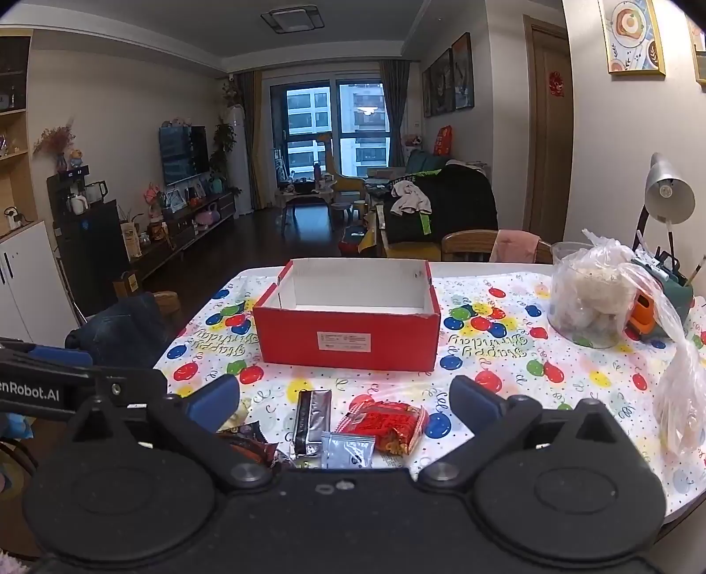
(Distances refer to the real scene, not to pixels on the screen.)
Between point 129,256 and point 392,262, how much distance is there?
2560mm

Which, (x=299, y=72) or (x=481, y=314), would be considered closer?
(x=481, y=314)

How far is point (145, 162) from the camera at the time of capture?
2776mm

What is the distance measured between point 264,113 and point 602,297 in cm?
528.2

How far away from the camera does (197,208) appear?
3.520 meters

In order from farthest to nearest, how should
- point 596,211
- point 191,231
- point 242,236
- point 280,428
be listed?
point 242,236 → point 191,231 → point 596,211 → point 280,428

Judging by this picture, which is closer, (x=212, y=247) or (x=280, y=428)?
(x=280, y=428)

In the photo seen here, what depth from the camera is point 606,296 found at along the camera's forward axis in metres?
0.463

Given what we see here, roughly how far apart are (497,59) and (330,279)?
2.229 metres

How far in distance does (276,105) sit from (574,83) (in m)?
4.803

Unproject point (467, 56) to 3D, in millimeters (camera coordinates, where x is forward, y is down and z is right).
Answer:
(2057, -2054, 1016)

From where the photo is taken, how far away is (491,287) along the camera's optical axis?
2.438 feet

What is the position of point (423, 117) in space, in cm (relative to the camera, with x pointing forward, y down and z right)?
(409.8, -262.8, 110.0)

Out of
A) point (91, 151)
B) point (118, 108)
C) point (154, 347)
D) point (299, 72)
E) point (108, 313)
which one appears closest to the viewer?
point (108, 313)

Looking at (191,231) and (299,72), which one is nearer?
(191,231)

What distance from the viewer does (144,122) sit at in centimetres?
261.0

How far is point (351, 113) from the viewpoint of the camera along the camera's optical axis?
4630 millimetres

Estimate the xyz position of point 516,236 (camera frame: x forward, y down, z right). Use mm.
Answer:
(1013, -221, 584)

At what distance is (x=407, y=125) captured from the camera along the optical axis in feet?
14.559

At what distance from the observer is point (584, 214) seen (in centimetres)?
109.3

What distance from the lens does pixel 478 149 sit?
7.544 ft

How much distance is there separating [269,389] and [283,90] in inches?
213.53

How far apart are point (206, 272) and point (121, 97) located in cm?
203.9
